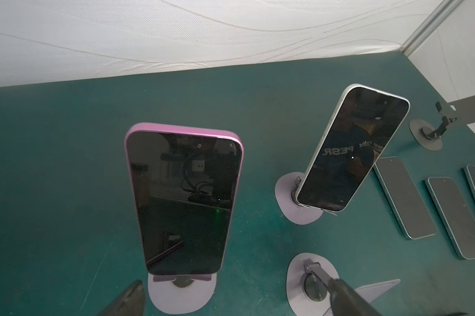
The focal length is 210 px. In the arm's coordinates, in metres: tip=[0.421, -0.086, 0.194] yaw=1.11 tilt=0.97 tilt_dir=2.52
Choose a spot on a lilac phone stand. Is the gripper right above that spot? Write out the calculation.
Lilac phone stand: at (181, 296)
Going straight down, the gripper lands at: (206, 291)
Offset right in the picture ≈ -0.028 m
Offset up in the picture ≈ -0.004 m
Picture right, in the arm's axes = (cos(yaw), sin(yaw)) = (cos(1.11), sin(1.11)) = (0.445, 0.896)
Picture up, in the arm's axes = (-sin(yaw), cos(yaw)) = (-0.896, 0.445)
Move = offset right × picture right + offset up × picture up = -0.028 × (0.445, 0.896) + (-0.004) × (-0.896, 0.445) = (-0.009, -0.027) m
Goal = tip + move = (0.421, -0.086) + (-0.009, -0.027) = (0.412, -0.113) m
Distance to move = √((-0.009)² + (-0.027)²) = 0.028 m
Lined up (within 0.02 m)? 0.028 ≥ 0.02, so no
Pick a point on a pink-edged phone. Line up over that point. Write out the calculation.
Pink-edged phone: at (183, 200)
Going straight down, the gripper lands at: (206, 291)
Offset right in the picture ≈ -0.030 m
Offset up in the picture ≈ 0.054 m
Picture right, in the arm's axes = (cos(yaw), sin(yaw)) = (cos(1.11), sin(1.11)) = (0.445, 0.896)
Picture up, in the arm's axes = (-sin(yaw), cos(yaw)) = (-0.896, 0.445)
Move = offset right × picture right + offset up × picture up = -0.030 × (0.445, 0.896) + 0.054 × (-0.896, 0.445) = (-0.062, -0.003) m
Goal = tip + move = (0.421, -0.086) + (-0.062, -0.003) = (0.359, -0.089) m
Distance to move = √((-0.062)² + (-0.003)²) = 0.062 m
Already lined up (within 0.02 m)? 0.062 ≥ 0.02, so no
